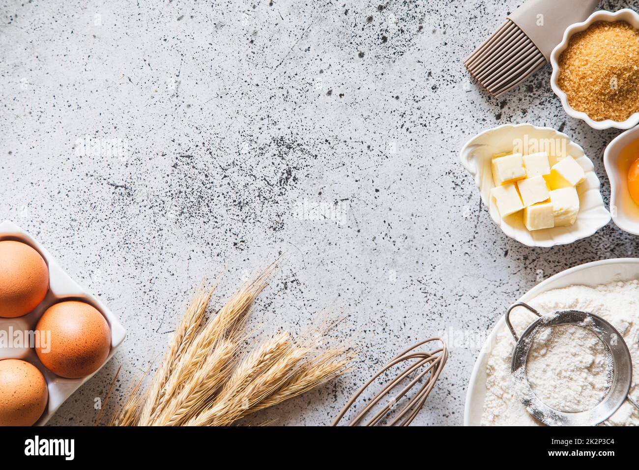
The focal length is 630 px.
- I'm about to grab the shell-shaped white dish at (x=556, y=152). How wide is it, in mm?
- About 68 mm.
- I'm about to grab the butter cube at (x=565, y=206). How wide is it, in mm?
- About 15 mm.
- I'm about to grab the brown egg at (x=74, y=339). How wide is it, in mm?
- About 44 mm.
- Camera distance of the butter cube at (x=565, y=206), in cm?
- The depth is 37.6 cm.
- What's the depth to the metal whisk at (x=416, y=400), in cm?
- 37.9 cm or so.
